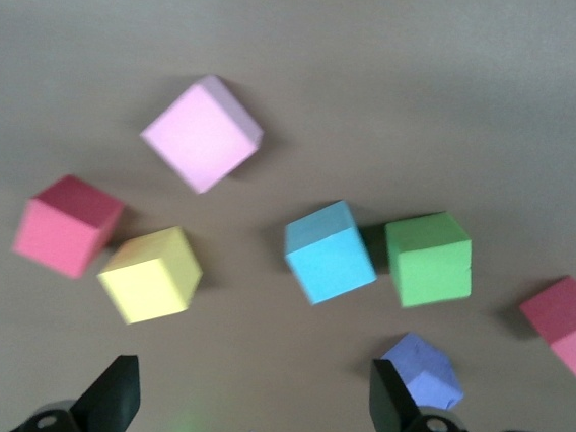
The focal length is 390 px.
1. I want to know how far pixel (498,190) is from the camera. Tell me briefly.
Approximately 14.8 inches.
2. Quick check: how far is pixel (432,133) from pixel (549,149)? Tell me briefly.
I'd say 4.2 inches.
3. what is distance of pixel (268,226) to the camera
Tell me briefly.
Roughly 15.6 inches from the viewpoint.
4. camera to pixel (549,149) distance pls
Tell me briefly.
I'd estimate 14.1 inches.
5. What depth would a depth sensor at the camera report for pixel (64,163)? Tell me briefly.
The camera is 14.6 inches from pixel (64,163).
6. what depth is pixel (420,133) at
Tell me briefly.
Estimated at 14.0 inches.
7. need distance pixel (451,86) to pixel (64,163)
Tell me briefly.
That's roughly 14.1 inches.
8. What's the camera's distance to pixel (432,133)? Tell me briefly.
Depth: 14.0 inches.
